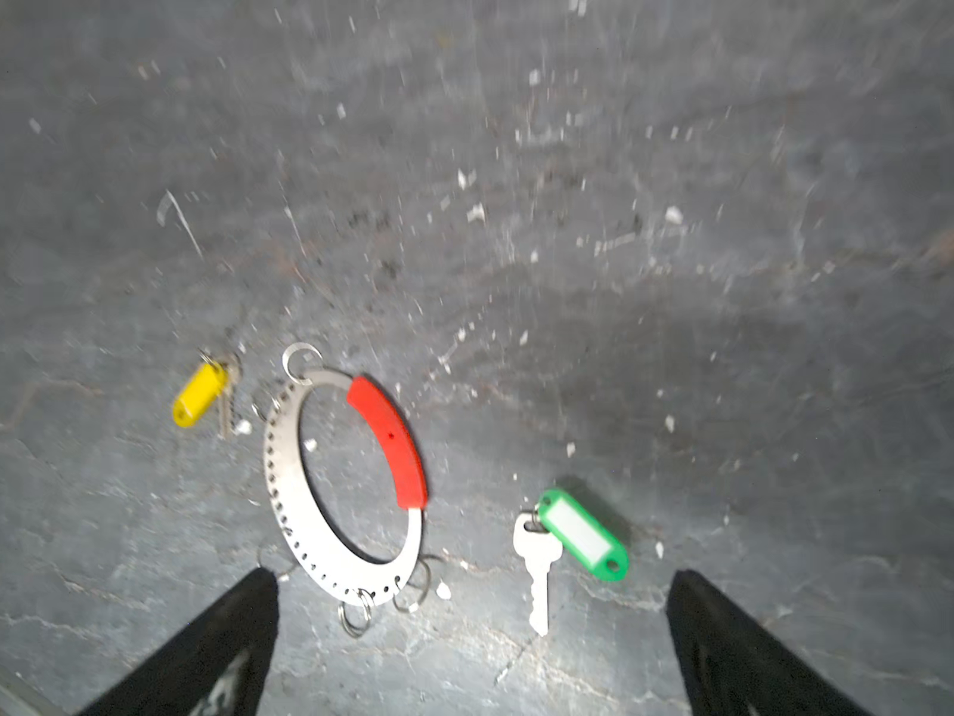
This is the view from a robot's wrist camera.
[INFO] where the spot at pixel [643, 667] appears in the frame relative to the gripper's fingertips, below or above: below
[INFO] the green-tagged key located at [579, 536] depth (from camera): 19.1 cm
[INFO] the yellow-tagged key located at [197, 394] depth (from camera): 27.0 cm
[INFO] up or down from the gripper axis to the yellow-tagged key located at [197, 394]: down
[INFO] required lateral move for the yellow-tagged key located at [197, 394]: left
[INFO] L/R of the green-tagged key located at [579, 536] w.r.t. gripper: right
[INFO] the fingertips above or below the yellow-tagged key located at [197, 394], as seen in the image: below
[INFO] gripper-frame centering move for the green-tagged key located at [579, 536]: right by 5.1 cm / down by 7.0 cm
